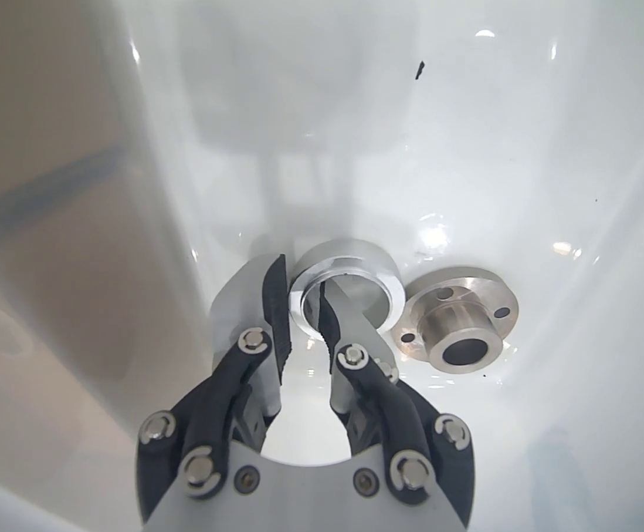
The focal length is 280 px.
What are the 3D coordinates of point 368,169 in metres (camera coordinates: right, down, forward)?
(0.016, -0.033, 0.098)

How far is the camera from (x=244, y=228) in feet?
0.360

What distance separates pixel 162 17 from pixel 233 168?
0.044 metres

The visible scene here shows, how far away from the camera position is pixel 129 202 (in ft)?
0.303

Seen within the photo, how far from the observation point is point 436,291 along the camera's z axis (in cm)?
12.0

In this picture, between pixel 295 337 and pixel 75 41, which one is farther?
pixel 295 337

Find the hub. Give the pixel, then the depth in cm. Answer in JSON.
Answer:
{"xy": [458, 329], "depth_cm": 11.2}

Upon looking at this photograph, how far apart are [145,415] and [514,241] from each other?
0.159 meters

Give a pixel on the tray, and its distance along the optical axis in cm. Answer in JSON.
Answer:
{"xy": [468, 118], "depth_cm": 9.0}

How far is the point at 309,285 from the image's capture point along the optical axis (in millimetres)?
113

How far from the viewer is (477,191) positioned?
10.3cm

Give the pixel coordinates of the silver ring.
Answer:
[353,256]

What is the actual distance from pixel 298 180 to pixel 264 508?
0.093 meters

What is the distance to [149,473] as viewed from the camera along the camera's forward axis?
58 mm

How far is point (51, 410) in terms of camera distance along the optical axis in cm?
6.0

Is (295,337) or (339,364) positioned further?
(295,337)

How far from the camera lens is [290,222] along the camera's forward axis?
10.9 centimetres

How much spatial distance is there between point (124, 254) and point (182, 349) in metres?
0.057

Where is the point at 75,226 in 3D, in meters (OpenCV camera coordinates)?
(-0.067, -0.011, 0.071)

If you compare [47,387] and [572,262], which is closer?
[47,387]
